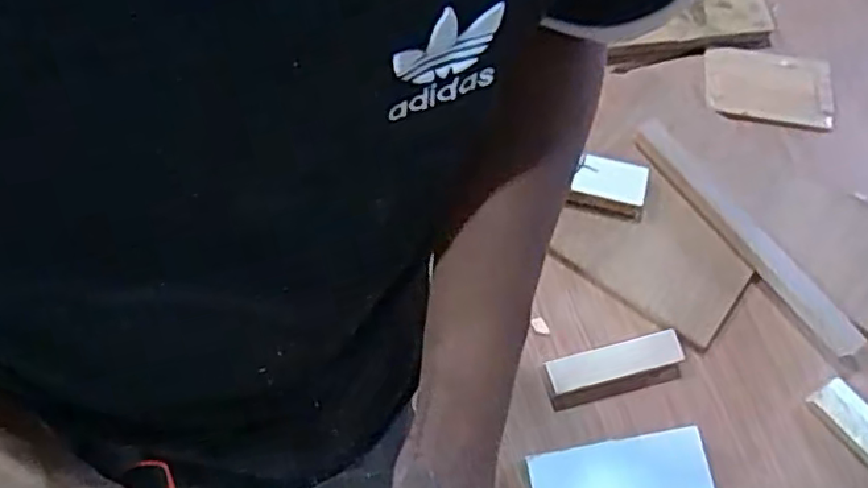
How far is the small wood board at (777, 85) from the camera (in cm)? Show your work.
Opposite edges: (703, 76), (834, 97)
Actual size ≈ 15.0 cm
Size in the image = √((834 - 703)² + (97 - 76)²) = 133 px
Focal length ≈ 740 px
Distance = focal length · actual size / size in the image = 740 · 15.0 / 133 = 83.5 cm
